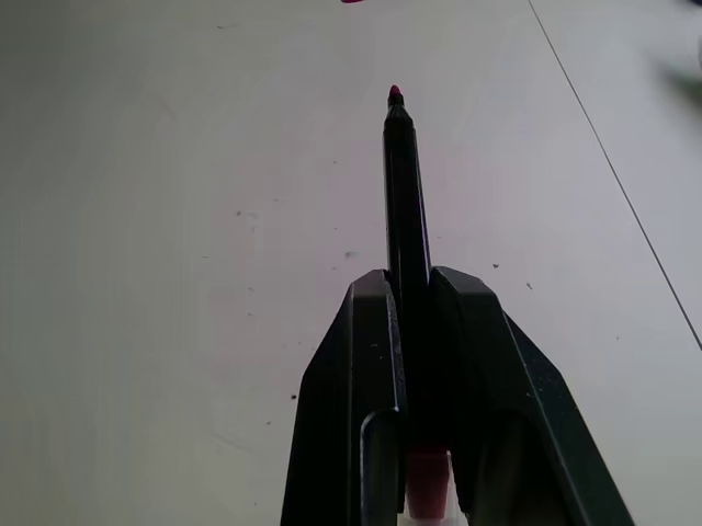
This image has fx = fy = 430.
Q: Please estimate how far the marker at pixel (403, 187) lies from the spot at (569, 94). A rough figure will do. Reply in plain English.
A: I'd say 308 mm.
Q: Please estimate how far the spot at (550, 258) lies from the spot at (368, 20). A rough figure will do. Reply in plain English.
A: I'd say 204 mm.
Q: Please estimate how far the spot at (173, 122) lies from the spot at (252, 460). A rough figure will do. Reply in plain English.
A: I'd say 169 mm.
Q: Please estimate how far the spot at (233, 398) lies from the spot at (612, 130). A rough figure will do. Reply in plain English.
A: I'd say 331 mm.
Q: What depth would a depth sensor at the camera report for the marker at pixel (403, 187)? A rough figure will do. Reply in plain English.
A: 98 mm.
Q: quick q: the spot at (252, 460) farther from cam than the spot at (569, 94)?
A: No.
